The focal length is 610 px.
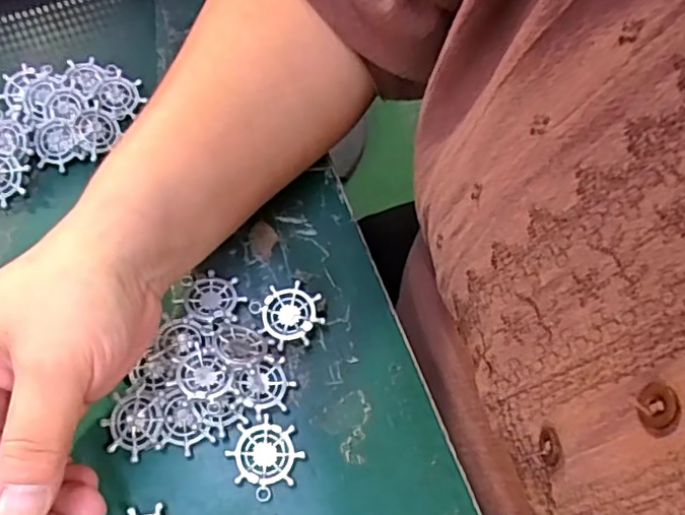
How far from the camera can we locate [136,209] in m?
0.228

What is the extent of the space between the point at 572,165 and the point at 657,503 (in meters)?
0.101

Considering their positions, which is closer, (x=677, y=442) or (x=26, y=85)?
(x=677, y=442)

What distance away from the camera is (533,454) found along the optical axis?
0.689 feet

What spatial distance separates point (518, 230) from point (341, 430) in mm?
117

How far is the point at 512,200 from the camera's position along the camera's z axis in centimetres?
21.4

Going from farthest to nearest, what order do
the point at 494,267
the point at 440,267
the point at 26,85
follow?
the point at 26,85 → the point at 440,267 → the point at 494,267

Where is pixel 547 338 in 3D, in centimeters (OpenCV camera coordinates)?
(6.7, 2.8, 20.8)

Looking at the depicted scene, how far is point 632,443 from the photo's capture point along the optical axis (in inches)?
7.27

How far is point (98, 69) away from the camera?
34.4cm

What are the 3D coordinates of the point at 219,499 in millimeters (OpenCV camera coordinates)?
(-53, 104, 250)

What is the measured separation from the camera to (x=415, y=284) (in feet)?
1.104

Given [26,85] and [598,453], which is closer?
[598,453]

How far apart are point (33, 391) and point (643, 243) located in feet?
0.624

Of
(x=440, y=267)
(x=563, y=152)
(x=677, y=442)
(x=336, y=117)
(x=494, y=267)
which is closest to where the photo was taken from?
(x=677, y=442)

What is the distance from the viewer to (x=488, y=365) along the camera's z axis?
0.229 m

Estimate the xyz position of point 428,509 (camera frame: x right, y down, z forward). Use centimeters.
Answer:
(3.6, 10.7, 25.3)

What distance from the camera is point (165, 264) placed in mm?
242

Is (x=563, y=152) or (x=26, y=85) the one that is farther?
(x=26, y=85)

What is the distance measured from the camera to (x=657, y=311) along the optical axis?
183 millimetres

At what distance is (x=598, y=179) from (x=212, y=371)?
0.167 meters

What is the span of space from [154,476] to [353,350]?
0.106 metres

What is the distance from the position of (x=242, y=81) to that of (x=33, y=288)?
12.7cm
